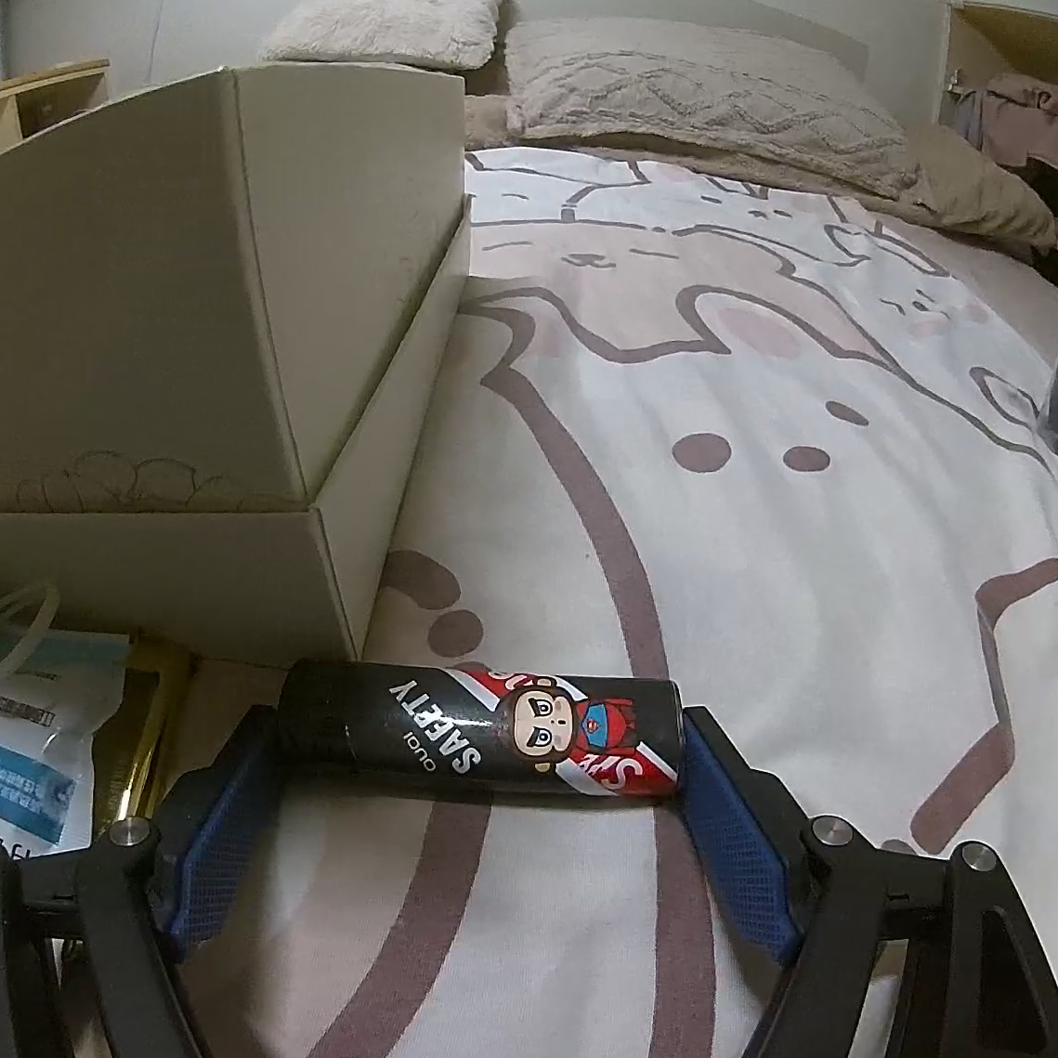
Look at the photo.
After flipping this image so left swaps with right, is the beige cardboard box at (137, 366) on the right or left?
[A] left
[B] right
[B] right
To drop the beige cardboard box at (137, 366) out of the shot soonest, which way should the camera pan, right or left?
[A] right
[B] left
[A] right
